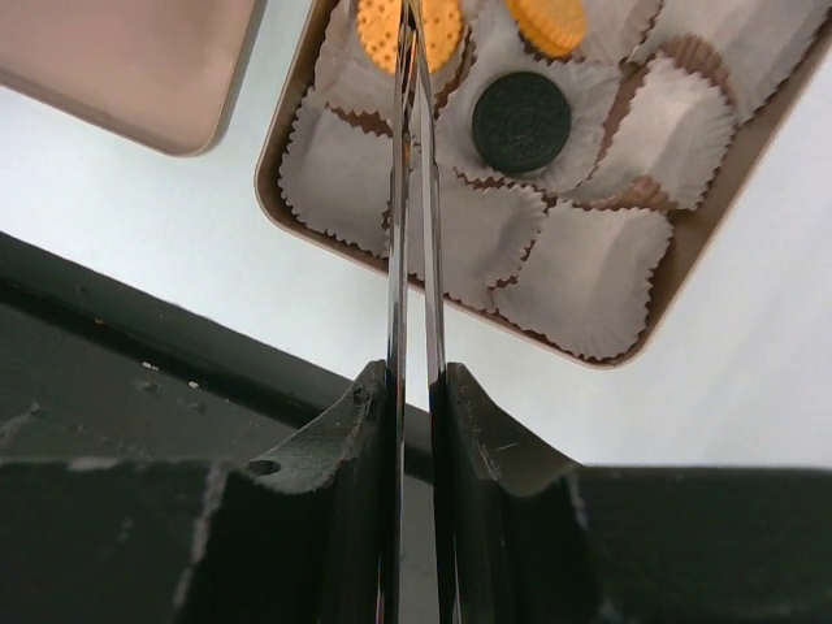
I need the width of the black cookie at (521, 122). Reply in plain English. The black cookie at (521, 122) has a width of 4.5 centimeters.
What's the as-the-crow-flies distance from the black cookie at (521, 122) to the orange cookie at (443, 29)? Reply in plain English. The orange cookie at (443, 29) lies at a distance from the black cookie at (521, 122) of about 5.4 centimeters.
